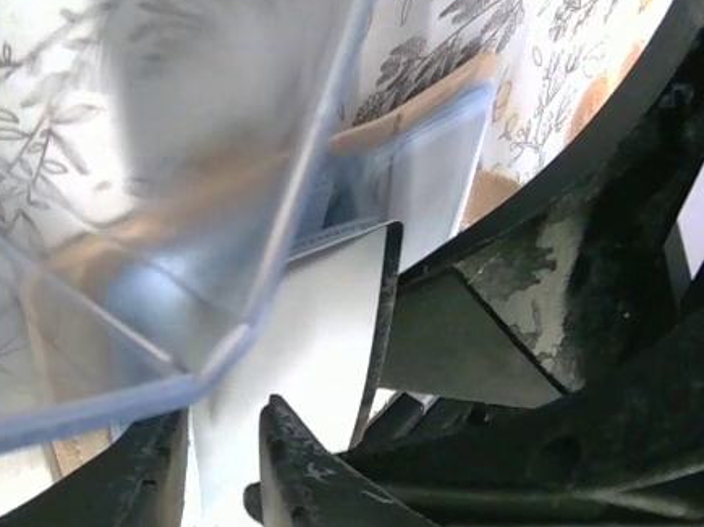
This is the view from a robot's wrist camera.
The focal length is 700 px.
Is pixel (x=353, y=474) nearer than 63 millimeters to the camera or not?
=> No.
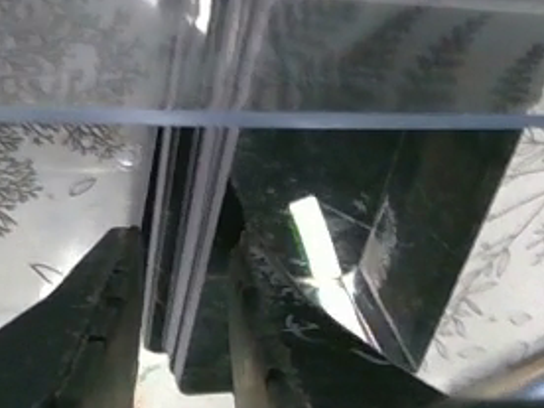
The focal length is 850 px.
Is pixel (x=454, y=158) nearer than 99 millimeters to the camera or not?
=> No.
